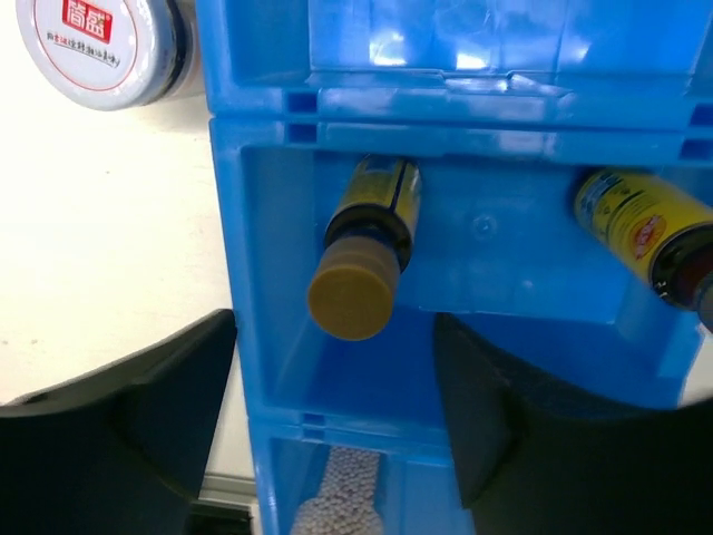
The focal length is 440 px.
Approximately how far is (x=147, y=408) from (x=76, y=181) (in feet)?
0.948

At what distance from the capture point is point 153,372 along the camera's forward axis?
9.0cm

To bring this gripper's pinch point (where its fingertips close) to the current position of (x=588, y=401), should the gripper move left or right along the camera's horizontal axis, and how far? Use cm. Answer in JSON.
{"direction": "right", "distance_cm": 4.6}

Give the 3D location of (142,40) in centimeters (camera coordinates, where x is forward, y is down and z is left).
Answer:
(17.3, -9.2, 8.2)

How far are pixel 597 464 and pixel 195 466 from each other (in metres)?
0.098

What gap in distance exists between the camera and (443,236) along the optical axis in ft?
0.932

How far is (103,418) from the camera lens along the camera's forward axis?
72mm

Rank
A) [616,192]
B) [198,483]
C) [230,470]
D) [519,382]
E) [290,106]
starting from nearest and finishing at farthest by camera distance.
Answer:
[519,382]
[198,483]
[290,106]
[616,192]
[230,470]

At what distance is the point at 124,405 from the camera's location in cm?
7.9

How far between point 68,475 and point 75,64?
0.179 m

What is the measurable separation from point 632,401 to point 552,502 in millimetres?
205

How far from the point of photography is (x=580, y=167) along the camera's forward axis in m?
0.252

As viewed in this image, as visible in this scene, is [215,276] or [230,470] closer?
[215,276]

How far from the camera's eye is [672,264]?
16.3 cm

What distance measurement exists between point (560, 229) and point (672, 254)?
0.109 metres

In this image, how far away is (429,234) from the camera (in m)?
0.285

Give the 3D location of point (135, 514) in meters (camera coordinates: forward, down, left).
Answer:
(0.084, 0.047, 0.041)

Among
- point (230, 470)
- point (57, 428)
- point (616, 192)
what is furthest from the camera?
point (230, 470)

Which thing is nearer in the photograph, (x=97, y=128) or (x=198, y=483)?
(x=198, y=483)

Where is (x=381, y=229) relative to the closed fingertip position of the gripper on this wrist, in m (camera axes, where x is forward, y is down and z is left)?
(0.017, -0.033, -0.018)

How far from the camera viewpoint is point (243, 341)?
209mm

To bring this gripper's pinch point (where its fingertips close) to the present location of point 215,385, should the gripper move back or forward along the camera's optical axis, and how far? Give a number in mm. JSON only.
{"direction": "back", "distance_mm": 19}

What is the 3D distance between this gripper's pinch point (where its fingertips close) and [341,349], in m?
0.123

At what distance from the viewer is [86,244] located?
33.5cm

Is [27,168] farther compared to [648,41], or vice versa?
[27,168]

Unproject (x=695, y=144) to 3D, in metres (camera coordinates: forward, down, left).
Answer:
(0.143, -0.042, -0.115)

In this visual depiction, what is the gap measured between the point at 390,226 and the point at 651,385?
7.24 inches
